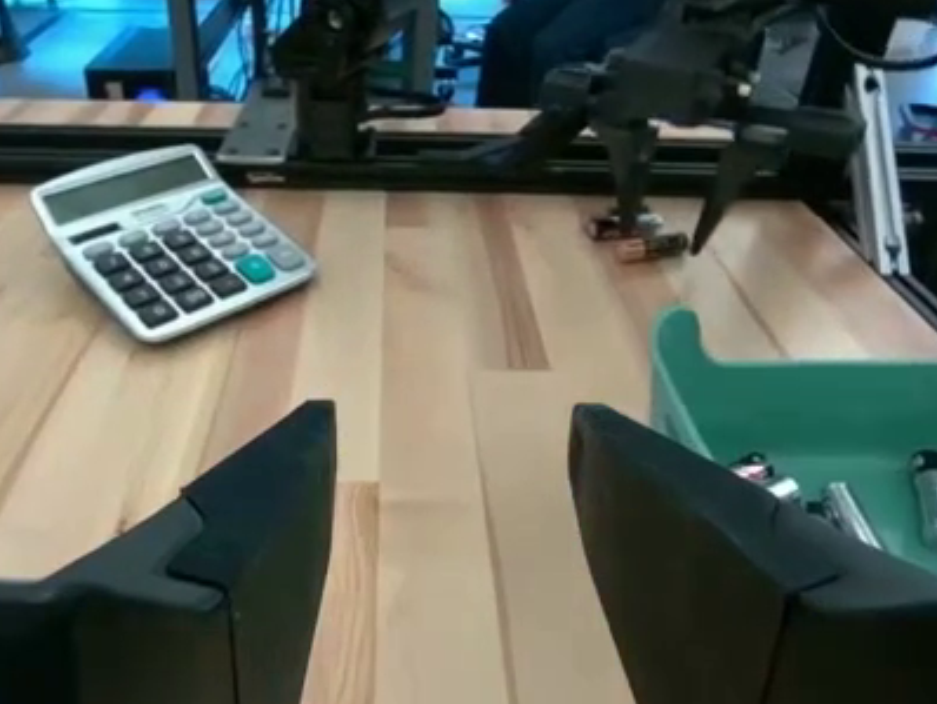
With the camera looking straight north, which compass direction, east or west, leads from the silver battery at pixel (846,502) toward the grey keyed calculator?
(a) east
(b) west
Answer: b
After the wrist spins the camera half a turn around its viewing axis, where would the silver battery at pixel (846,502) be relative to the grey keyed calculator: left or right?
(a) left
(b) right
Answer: a
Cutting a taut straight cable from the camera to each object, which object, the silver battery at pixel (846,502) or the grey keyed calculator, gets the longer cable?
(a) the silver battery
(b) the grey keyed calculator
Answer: b
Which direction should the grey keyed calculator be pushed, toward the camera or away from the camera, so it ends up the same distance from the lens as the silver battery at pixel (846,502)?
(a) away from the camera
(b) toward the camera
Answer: b
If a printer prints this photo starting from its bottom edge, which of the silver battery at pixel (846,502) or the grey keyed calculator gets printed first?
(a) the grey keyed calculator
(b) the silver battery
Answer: b
